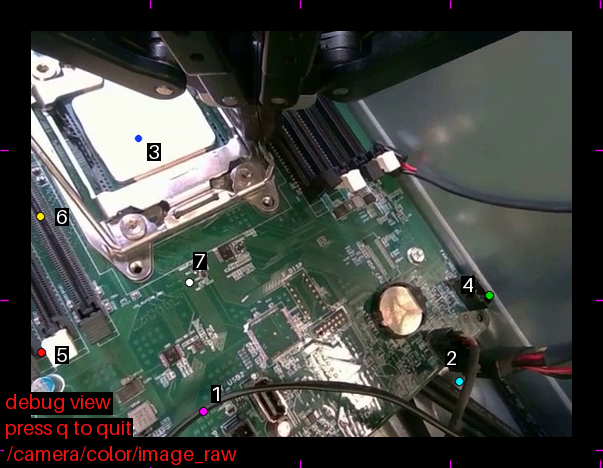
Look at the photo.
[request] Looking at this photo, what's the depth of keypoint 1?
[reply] 11.5 centimeters
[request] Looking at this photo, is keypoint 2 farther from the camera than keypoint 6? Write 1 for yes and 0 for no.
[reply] 1
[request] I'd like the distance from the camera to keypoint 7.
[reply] 14.0 centimeters
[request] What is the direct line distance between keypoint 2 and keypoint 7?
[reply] 12.8 centimeters
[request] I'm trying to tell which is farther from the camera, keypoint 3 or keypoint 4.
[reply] Keypoint 4
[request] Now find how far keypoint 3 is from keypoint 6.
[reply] 4.3 centimeters
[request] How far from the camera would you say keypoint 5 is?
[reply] 11.0 centimeters
